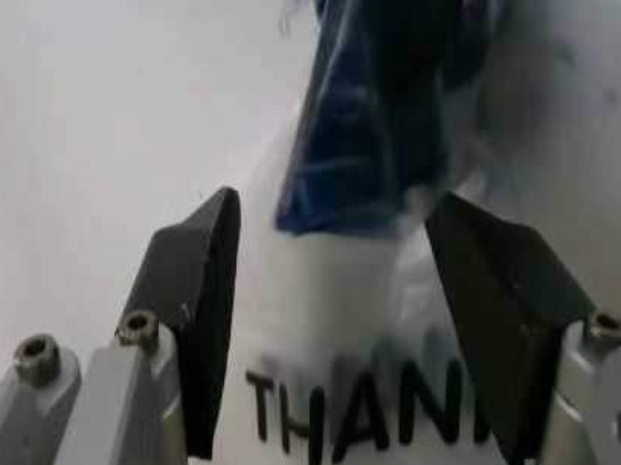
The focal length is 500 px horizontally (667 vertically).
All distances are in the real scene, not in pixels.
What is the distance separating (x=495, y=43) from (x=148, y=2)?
5.54 inches

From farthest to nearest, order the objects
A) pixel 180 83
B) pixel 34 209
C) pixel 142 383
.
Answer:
pixel 34 209 → pixel 180 83 → pixel 142 383

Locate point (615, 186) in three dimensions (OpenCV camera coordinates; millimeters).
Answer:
(73, -8, 123)

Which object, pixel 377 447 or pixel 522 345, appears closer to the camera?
pixel 522 345

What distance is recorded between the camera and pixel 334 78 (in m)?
0.115

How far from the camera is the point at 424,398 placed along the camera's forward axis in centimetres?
16.6

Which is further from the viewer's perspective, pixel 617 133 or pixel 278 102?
pixel 278 102

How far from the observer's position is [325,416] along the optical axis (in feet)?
0.602

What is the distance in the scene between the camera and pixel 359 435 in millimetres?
179

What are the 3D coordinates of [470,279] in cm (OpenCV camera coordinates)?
(3.5, 0.8, 11.2)

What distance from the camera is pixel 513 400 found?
0.321ft

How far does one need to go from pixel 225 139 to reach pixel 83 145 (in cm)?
10.6

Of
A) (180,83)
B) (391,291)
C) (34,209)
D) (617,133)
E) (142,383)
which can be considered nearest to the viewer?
(142,383)

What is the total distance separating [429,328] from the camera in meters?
0.159

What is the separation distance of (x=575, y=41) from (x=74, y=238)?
279 millimetres

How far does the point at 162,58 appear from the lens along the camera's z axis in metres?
0.206

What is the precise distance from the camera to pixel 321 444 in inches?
7.42

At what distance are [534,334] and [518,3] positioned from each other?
0.062 metres

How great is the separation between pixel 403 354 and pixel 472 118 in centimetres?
6.3

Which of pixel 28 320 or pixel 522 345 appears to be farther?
pixel 28 320

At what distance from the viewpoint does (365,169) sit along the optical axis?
0.123m

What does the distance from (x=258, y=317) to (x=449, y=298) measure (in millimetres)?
90

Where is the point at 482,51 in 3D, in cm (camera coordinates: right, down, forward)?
(4.2, -3.4, 12.4)
